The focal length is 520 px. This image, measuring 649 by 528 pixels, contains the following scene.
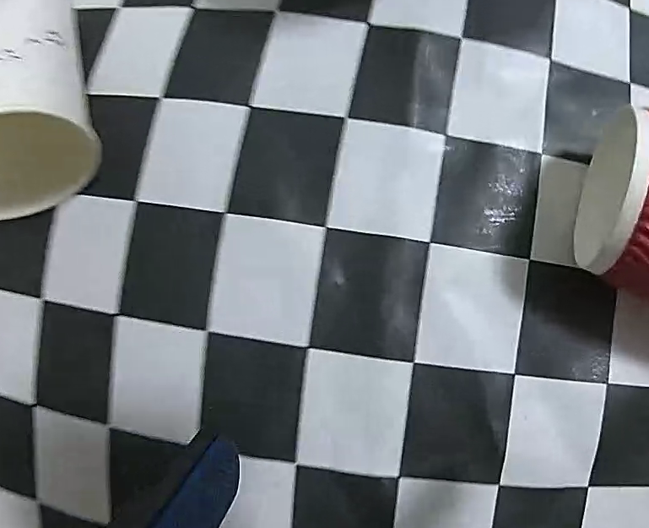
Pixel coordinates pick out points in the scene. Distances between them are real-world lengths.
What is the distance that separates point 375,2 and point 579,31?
0.09m

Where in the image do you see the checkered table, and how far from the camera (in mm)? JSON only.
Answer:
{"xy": [421, 320], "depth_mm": 187}

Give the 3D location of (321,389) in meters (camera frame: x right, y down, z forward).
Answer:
(-0.002, 0.045, 0.188)

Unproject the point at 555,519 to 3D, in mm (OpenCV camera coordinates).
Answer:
(88, 104, 176)

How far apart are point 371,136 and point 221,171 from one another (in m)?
0.06

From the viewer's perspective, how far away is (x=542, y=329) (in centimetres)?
18.4

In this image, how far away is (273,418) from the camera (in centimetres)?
18.8

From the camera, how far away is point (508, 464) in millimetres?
180

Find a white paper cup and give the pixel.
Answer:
[8, 100]

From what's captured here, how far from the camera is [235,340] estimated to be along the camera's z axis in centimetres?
19.1

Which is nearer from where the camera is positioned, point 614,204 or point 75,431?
point 614,204

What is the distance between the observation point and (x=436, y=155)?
0.19m

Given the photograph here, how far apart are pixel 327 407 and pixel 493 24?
169 millimetres

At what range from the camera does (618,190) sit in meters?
0.14

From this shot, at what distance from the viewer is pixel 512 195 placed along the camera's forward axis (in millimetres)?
189

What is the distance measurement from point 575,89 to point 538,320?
99 mm

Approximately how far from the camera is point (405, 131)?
7.64 inches

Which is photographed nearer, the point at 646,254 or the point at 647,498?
the point at 646,254

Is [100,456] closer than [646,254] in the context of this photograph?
No
